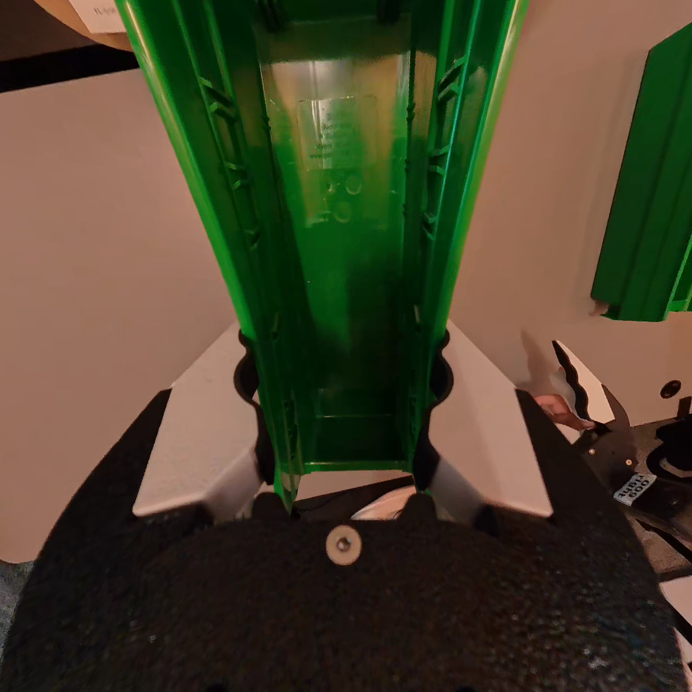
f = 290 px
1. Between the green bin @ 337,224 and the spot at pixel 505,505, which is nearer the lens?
spot at pixel 505,505
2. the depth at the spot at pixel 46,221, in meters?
0.309
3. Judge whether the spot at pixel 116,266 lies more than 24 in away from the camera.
no
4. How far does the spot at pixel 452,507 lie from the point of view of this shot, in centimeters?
6.8
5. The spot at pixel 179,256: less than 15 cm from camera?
no
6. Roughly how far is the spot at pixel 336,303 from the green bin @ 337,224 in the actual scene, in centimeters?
4.8
